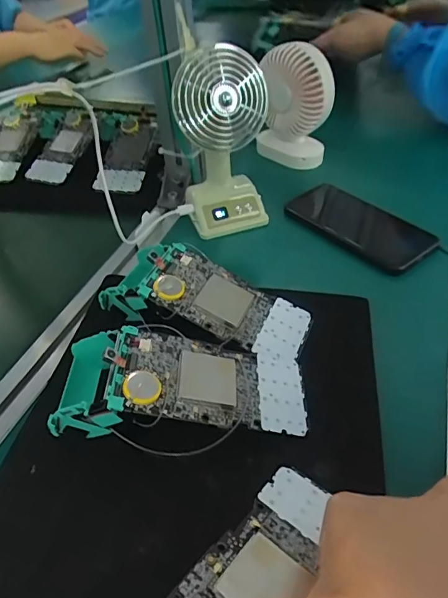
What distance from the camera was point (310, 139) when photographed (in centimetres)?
62.1

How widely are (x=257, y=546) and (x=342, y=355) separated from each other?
0.577 feet

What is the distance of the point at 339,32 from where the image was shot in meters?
0.800

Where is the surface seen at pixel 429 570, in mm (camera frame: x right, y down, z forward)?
(88, 116, 192)

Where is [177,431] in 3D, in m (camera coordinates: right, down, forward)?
(-0.030, 0.086, 0.293)

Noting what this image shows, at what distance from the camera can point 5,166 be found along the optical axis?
63.9 cm

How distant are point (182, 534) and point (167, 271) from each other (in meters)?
0.196

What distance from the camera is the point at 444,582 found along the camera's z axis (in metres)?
0.188

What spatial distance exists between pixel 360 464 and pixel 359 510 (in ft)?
0.278

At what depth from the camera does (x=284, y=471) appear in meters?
0.285

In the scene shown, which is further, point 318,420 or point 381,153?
point 381,153

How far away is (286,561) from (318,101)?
517mm

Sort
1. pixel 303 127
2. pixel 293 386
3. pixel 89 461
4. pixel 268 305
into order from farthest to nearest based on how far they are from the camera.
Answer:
pixel 303 127
pixel 268 305
pixel 293 386
pixel 89 461

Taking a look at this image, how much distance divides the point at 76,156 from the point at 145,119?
0.366 ft

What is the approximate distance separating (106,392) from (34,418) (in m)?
0.072

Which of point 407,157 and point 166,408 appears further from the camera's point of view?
point 407,157

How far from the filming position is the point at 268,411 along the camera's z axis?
1.016 feet

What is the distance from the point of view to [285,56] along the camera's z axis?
553mm

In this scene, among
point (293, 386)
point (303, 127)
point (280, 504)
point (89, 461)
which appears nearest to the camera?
point (280, 504)

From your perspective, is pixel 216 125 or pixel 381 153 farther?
pixel 381 153

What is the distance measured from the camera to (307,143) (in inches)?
24.33

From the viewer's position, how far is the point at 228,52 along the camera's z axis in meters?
0.413

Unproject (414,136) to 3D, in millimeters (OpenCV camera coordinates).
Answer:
(313, -266, 736)
